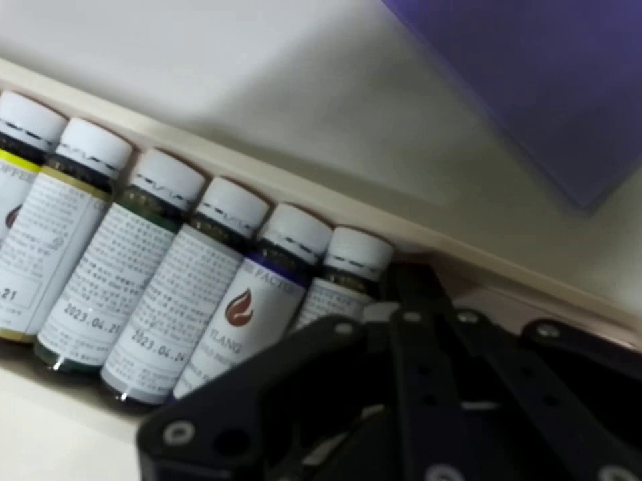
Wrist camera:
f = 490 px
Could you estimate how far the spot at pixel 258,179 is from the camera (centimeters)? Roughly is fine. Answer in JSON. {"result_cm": 16}
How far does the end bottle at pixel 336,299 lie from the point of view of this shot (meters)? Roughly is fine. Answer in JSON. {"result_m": 0.16}
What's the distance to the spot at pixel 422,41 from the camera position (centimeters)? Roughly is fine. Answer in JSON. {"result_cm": 19}
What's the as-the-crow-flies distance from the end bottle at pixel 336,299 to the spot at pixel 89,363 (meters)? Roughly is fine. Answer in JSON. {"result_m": 0.08}
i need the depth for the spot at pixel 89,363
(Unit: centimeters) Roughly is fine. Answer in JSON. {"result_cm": 16}
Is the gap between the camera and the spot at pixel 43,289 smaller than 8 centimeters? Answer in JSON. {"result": false}
